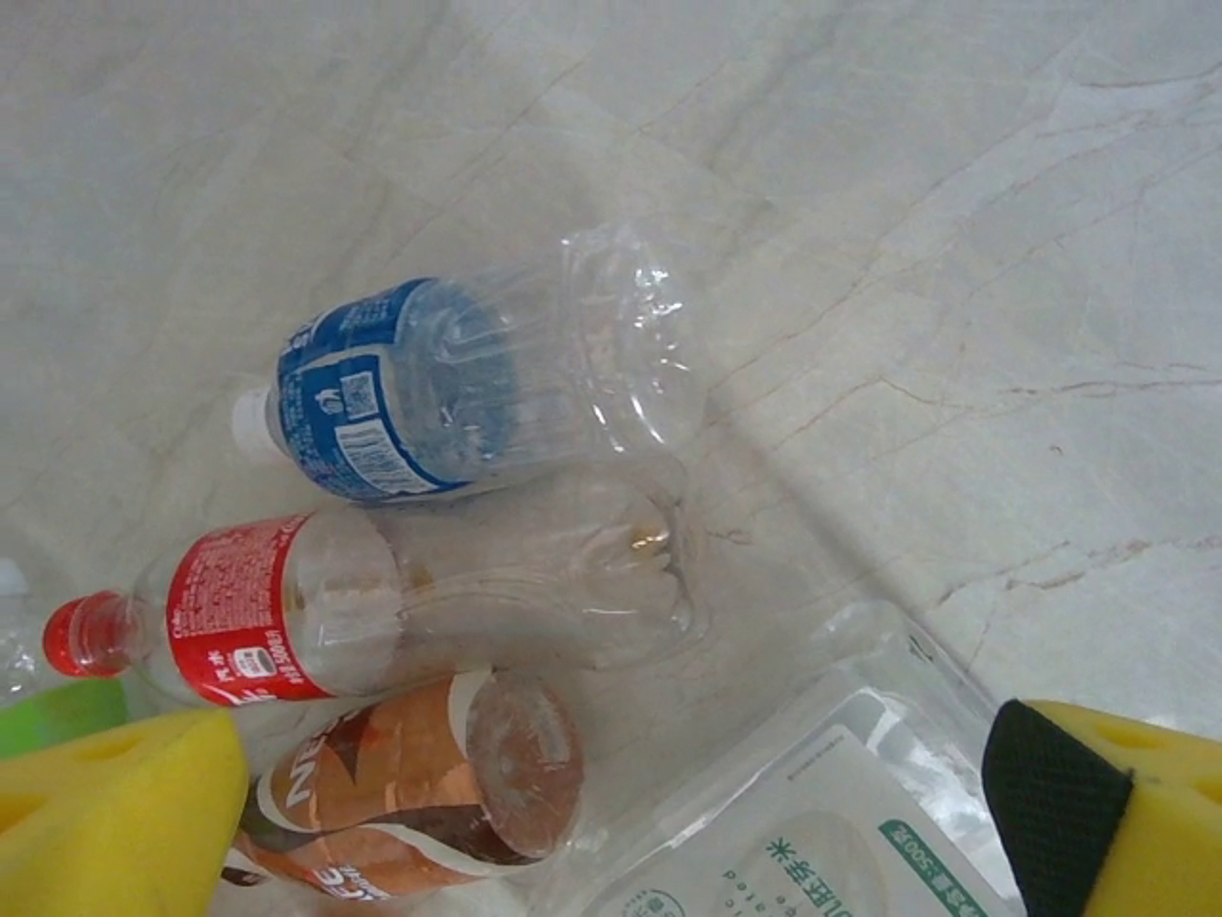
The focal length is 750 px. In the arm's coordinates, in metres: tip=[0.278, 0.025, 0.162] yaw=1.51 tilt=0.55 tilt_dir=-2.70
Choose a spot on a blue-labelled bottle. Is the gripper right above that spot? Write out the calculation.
Blue-labelled bottle: pixel (457, 392)
Where the gripper would land: (749, 578)
Offset right in the picture ≈ -0.068 m
Offset up in the picture ≈ 0.056 m
Picture right, in the arm's axes = (cos(yaw), sin(yaw)) = (cos(1.51), sin(1.51)) = (0.061, 0.998)
Picture up, in the arm's axes = (-sin(yaw), cos(yaw)) = (-0.998, 0.061)
Move = offset right × picture right + offset up × picture up = -0.068 × (0.061, 0.998) + 0.056 × (-0.998, 0.061) = (-0.060, -0.064) m
Goal = tip + move = (0.278, 0.025) + (-0.060, -0.064) = (0.218, -0.039) m
Length of the move = √((-0.060)² + (-0.064)²) = 0.088 m
Lined up (within 0.02 m)? 0.088 ≥ 0.02, so no
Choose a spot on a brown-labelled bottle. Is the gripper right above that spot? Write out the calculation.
Brown-labelled bottle: pixel (430, 782)
Where the gripper would land: (749, 578)
Offset right in the picture ≈ -0.080 m
Offset up in the picture ≈ -0.050 m
Picture right, in the arm's axes = (cos(yaw), sin(yaw)) = (cos(1.51), sin(1.51)) = (0.061, 0.998)
Picture up, in the arm's axes = (-sin(yaw), cos(yaw)) = (-0.998, 0.061)
Move = offset right × picture right + offset up × picture up = -0.080 × (0.061, 0.998) + (-0.050) × (-0.998, 0.061) = (0.045, -0.083) m
Goal = tip + move = (0.278, 0.025) + (0.045, -0.083) = (0.323, -0.058) m
Length of the move = √(0.045² + (-0.083)²) = 0.094 m
Lined up (within 0.02 m)? 0.094 ≥ 0.02, so no
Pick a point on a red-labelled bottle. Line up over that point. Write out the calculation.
Red-labelled bottle: pixel (380, 608)
Where the gripper would land: (749, 578)
Offset right in the picture ≈ -0.105 m
Offset up in the picture ≈ -0.005 m
Picture right, in the arm's axes = (cos(yaw), sin(yaw)) = (cos(1.51), sin(1.51)) = (0.061, 0.998)
Picture up, in the arm's axes = (-sin(yaw), cos(yaw)) = (-0.998, 0.061)
Move = offset right × picture right + offset up × picture up = -0.105 × (0.061, 0.998) + (-0.005) × (-0.998, 0.061) = (-0.001, -0.105) m
Goal = tip + move = (0.278, 0.025) + (-0.001, -0.105) = (0.277, -0.080) m
Length of the move = √((-0.001)² + (-0.105)²) = 0.105 m
Lined up before the move (within 0.02 m)? 0.105 ≥ 0.02, so no
